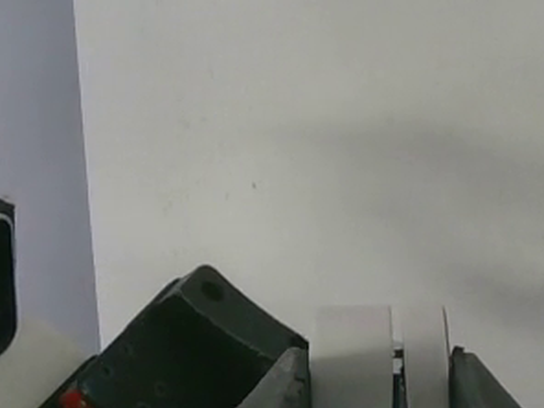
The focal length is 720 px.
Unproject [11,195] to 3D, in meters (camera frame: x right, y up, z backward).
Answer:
(-0.257, 0.006, -0.772)

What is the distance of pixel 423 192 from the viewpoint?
1.147ft

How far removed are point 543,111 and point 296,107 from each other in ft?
0.569

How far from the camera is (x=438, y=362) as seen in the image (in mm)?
131

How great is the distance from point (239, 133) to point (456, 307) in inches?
8.27

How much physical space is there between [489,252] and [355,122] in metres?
0.112

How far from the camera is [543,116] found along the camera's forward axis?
0.952ft

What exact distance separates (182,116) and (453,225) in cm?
27.3

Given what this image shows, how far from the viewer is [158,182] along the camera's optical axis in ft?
1.939

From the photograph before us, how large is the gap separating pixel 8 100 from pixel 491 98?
1.893 feet

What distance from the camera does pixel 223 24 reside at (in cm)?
49.7

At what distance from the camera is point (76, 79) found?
801mm

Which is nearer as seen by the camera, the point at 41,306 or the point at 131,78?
the point at 131,78

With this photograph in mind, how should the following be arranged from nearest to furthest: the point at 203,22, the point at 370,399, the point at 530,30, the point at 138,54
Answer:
the point at 370,399
the point at 530,30
the point at 203,22
the point at 138,54

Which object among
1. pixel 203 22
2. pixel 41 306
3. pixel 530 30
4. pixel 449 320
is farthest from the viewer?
pixel 41 306

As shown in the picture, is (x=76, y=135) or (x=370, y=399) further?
(x=76, y=135)

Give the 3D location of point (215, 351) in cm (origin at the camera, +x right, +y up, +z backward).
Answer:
(-1.6, -4.3, -21.2)

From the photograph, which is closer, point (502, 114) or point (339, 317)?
point (339, 317)

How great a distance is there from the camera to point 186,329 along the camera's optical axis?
8.40 inches

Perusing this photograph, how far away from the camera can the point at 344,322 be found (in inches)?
5.45

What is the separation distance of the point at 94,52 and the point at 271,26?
0.910 feet

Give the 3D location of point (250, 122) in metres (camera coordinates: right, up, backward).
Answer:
(-0.012, 0.052, -0.476)

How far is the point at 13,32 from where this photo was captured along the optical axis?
0.768m
